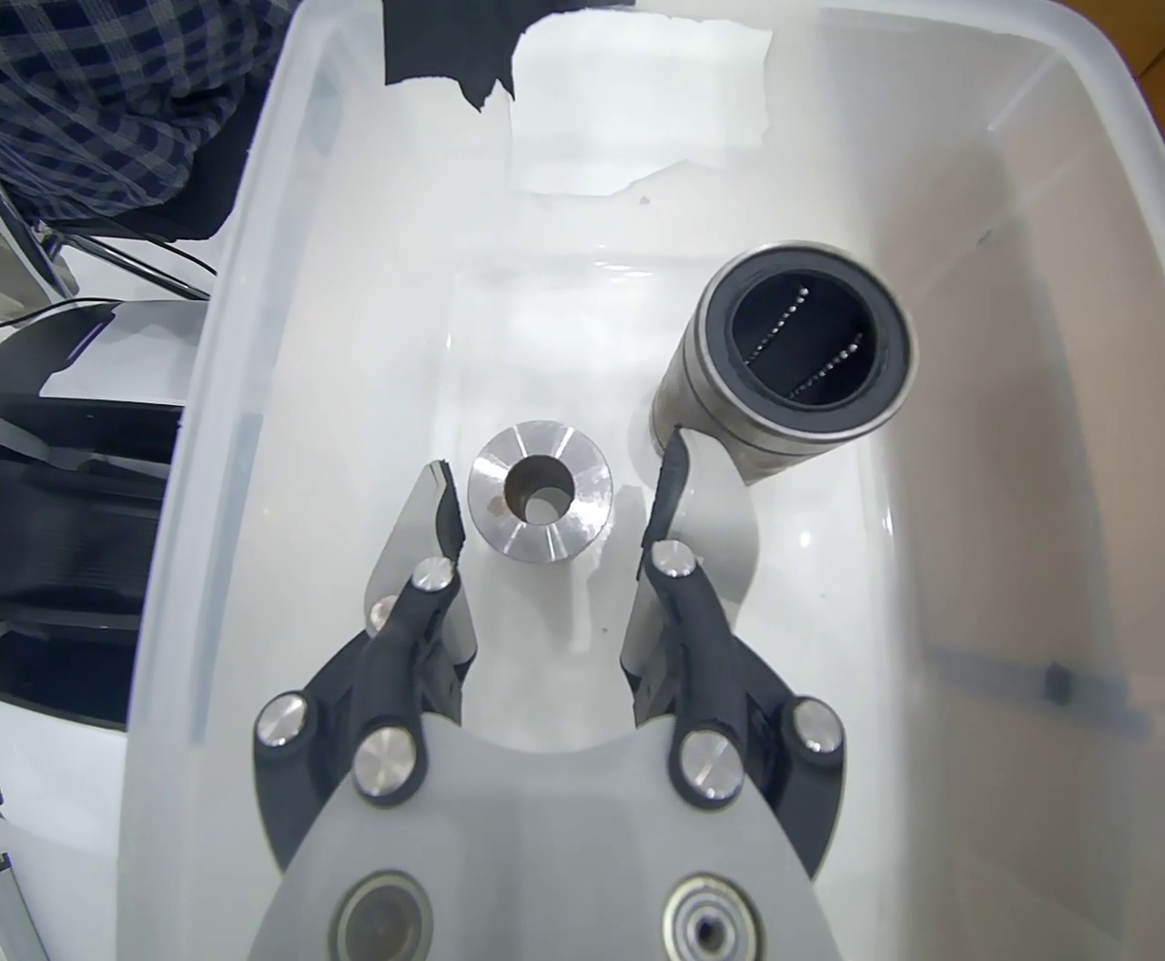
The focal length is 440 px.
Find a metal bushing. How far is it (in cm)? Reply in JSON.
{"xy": [584, 498], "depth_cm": 11.1}
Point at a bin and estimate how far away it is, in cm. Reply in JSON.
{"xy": [1000, 471], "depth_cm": 11.2}
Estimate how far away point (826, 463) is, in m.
0.160
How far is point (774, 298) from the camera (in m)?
0.108
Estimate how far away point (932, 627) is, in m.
0.134
